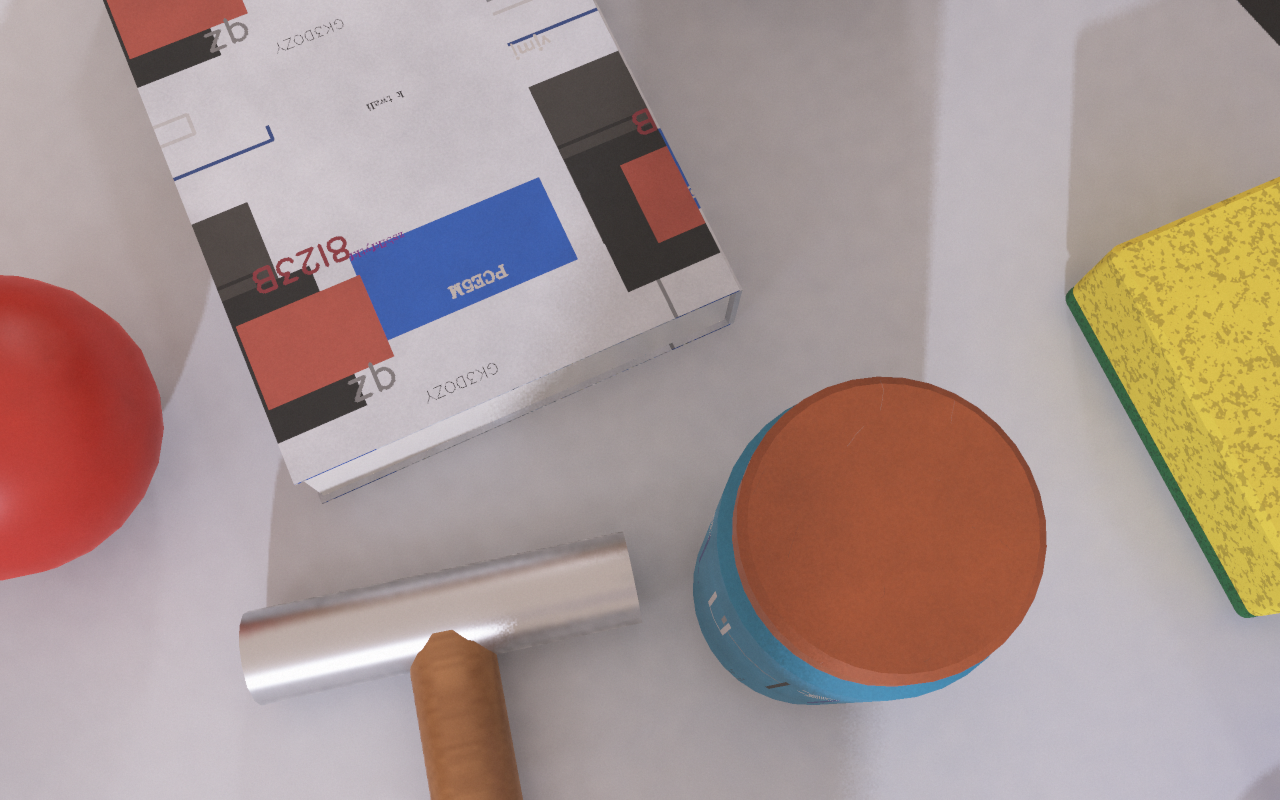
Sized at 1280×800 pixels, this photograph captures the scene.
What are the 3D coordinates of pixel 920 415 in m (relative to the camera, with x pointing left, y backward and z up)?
(-0.056, -0.243, -0.003)

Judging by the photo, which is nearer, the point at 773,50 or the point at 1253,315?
the point at 1253,315

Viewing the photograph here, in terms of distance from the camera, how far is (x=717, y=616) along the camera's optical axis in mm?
293

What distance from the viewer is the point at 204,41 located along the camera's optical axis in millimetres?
375

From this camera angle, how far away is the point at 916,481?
240mm

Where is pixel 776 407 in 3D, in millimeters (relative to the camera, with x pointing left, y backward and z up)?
(-43, -380, -2)

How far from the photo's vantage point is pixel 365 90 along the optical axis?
37.1 centimetres

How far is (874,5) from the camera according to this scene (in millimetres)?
416

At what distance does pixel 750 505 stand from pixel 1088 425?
18.4 cm

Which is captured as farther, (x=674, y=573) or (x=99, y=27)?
(x=99, y=27)

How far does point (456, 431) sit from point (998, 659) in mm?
176

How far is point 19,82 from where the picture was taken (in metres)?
0.406

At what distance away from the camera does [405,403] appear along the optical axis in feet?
1.135

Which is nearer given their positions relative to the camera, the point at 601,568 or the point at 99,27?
the point at 601,568

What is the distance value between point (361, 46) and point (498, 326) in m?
0.101

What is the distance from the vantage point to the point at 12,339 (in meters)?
0.309

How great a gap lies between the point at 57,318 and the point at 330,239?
0.078 m
